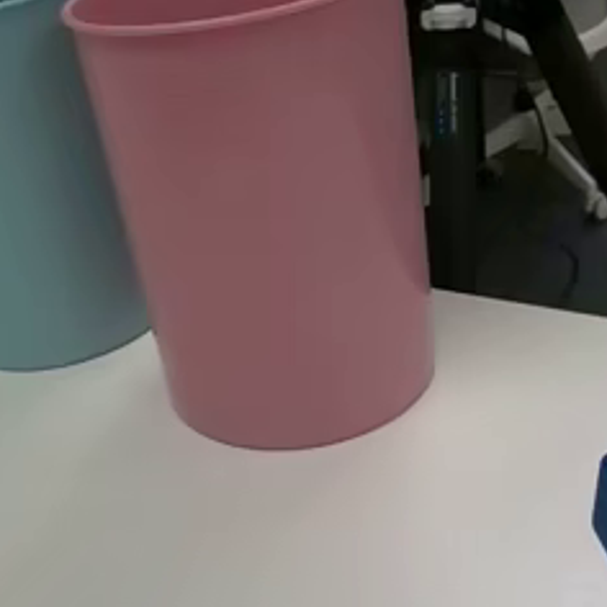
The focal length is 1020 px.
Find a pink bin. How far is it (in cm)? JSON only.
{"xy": [261, 145], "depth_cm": 42.1}
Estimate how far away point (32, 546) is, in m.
0.46
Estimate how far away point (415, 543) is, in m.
0.42
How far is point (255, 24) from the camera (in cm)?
39.6
